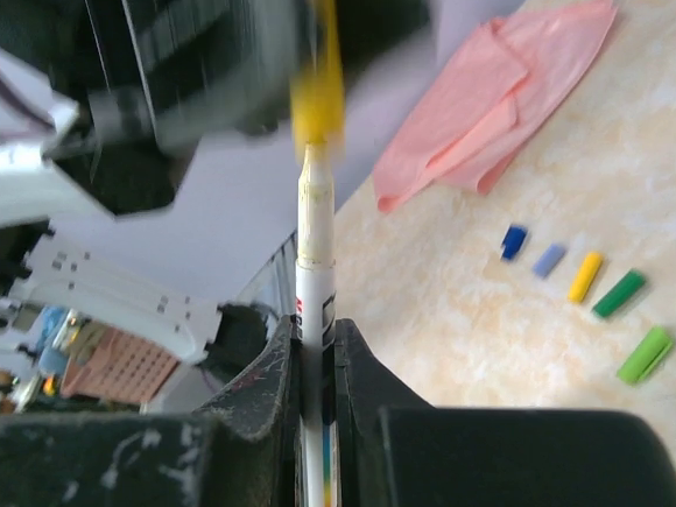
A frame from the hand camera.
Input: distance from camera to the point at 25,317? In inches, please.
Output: The point at 25,317 sits about 34.3 in away.
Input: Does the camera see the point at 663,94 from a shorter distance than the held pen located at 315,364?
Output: no
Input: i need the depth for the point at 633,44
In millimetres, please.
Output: Somewhere near 435 mm.
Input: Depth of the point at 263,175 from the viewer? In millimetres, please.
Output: Close to 769 mm.
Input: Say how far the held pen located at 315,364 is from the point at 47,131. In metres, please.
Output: I get 0.260 m.
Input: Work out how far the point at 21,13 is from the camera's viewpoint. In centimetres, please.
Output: Around 19.3 cm.
